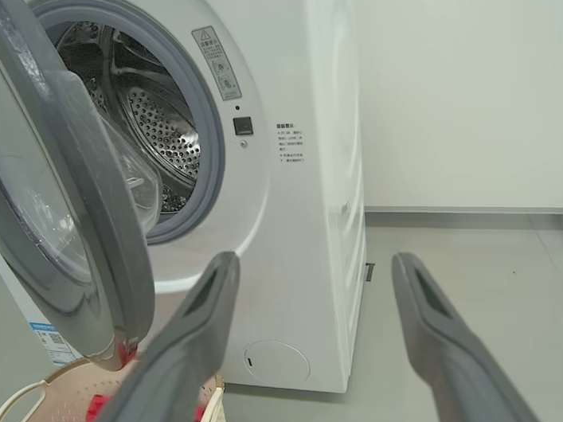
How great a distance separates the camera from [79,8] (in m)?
0.46

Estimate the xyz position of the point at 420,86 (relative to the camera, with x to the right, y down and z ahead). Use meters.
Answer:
(0.335, -0.300, 0.972)

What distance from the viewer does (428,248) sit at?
105.2 cm

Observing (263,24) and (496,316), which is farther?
(496,316)

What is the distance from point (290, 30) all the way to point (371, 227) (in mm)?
876

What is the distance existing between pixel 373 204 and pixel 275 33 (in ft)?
2.52

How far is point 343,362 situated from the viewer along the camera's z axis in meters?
0.59

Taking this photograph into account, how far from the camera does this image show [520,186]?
38.89 inches

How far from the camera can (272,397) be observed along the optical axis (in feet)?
2.17

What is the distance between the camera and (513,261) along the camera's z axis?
927 millimetres

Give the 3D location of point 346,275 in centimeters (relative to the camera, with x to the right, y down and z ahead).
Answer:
(10.7, 10.7, 63.2)

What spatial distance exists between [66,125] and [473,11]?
907mm

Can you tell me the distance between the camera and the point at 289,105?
0.45 metres

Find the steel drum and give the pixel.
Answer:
[148,118]

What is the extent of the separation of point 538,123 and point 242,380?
2.905 ft

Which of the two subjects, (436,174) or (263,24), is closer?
(263,24)

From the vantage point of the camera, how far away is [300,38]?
0.42m

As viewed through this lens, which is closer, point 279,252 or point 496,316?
point 279,252
